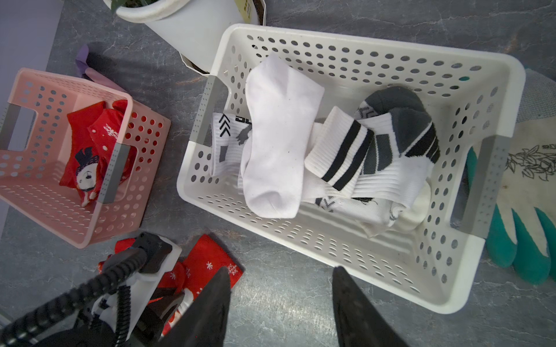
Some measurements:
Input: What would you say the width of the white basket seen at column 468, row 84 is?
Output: 20.6 cm
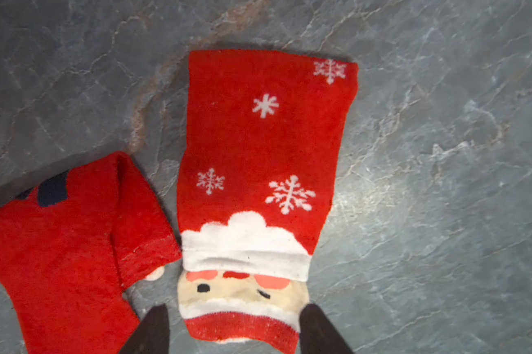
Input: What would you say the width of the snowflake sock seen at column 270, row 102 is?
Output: 8.2 cm
